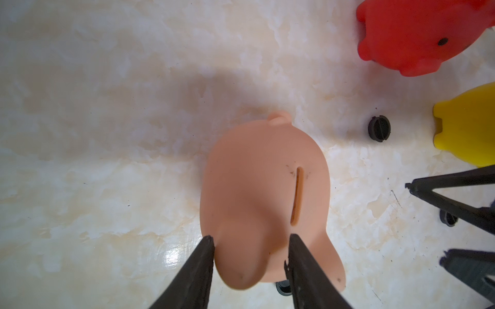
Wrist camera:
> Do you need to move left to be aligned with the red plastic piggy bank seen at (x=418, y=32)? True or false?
False.
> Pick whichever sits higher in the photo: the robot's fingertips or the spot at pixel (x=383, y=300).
The robot's fingertips.
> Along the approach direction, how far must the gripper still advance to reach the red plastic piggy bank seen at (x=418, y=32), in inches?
~5.5 in.
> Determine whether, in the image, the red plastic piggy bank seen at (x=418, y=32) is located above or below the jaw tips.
Above.
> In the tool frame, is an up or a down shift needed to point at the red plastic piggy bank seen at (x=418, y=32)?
Up.
